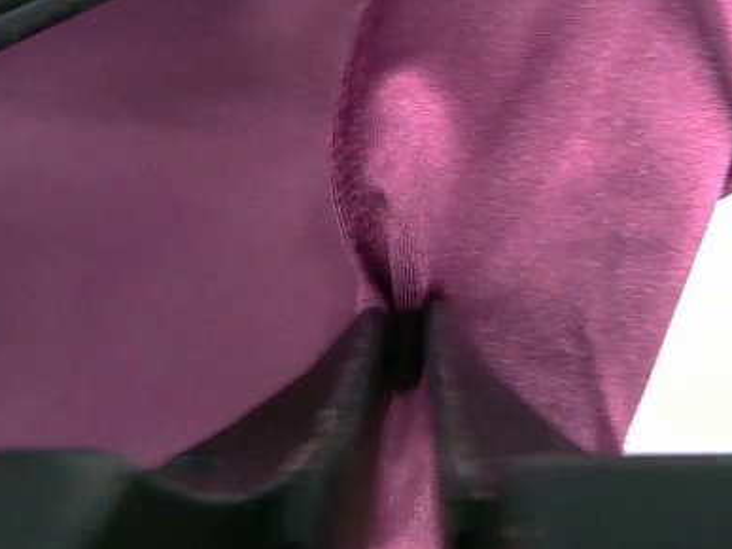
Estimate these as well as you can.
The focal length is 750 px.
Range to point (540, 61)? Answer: 128 millimeters.
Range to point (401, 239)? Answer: 140 millimeters.
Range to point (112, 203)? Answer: 159 millimeters.
